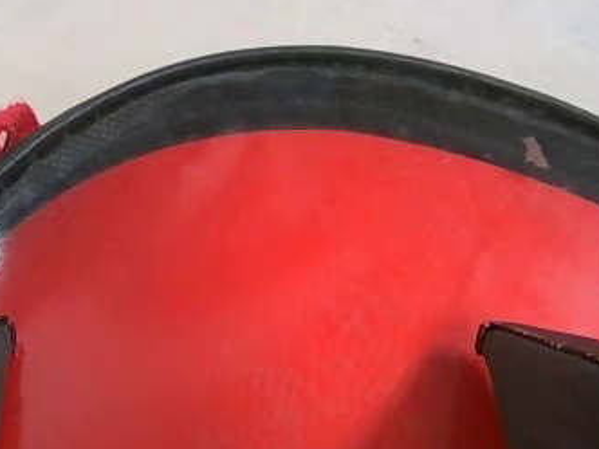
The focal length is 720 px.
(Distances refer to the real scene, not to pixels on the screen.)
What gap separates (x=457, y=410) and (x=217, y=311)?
0.04 metres

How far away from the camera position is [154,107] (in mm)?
129

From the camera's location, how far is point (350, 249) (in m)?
0.12

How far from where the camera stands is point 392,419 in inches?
4.17

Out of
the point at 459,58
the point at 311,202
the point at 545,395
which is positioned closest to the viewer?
the point at 545,395

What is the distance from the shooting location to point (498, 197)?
14.0 cm

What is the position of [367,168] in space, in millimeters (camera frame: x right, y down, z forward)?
(12, -10, 136)

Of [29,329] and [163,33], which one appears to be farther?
[163,33]

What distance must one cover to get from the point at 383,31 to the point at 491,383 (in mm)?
101

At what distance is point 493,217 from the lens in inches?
5.38

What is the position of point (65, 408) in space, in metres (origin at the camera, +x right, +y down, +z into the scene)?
(-0.033, 0.026, 0.095)

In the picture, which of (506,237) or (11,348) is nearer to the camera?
(11,348)

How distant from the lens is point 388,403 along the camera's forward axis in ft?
0.35

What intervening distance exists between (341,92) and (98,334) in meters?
0.07

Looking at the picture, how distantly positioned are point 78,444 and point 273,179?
5.8 centimetres

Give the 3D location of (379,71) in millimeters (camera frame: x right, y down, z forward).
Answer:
(15, -30, 149)

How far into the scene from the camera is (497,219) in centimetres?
13.7

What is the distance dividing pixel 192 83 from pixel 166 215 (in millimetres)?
29

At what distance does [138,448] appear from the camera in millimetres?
94

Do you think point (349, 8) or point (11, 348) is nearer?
point (11, 348)

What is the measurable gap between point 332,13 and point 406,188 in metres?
0.07

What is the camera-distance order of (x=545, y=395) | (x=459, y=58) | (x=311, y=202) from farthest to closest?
(x=459, y=58) → (x=311, y=202) → (x=545, y=395)

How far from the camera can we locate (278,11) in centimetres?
17.7
